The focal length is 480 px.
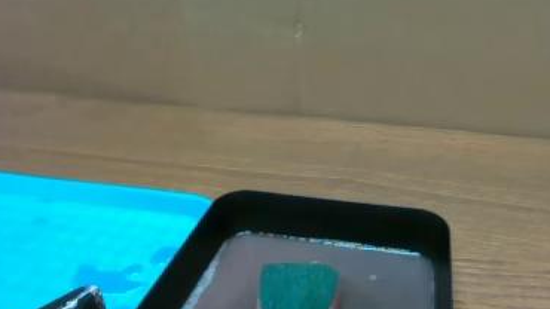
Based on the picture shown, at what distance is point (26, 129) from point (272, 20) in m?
0.341

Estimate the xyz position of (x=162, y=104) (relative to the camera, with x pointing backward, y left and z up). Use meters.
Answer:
(-0.711, 0.157, 0.072)

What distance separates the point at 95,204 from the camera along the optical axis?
0.478m

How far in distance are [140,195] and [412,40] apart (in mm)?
347

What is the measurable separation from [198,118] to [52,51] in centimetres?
26.5

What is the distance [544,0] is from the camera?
0.485 meters

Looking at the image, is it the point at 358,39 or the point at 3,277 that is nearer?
the point at 3,277

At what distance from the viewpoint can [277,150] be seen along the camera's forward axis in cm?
56.4

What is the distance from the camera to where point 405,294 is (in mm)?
341

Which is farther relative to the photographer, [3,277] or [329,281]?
[3,277]

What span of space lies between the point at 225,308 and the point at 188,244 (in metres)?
0.053

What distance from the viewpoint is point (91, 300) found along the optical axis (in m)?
0.097

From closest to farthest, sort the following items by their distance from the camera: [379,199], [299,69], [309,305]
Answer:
[309,305], [379,199], [299,69]

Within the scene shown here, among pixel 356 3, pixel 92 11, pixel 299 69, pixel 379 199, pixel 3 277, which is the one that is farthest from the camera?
pixel 92 11

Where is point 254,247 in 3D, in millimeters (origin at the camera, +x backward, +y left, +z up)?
(-403, 15, -76)

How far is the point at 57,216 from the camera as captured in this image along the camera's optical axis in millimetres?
463

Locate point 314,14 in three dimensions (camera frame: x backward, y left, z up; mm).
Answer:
(-579, -49, 171)

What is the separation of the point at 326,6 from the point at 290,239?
0.300 metres

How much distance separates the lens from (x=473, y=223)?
1.369 feet

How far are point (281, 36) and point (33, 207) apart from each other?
0.330 meters

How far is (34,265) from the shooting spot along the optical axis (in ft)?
1.317

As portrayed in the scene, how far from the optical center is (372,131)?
59.6cm

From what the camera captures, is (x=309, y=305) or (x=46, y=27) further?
(x=46, y=27)
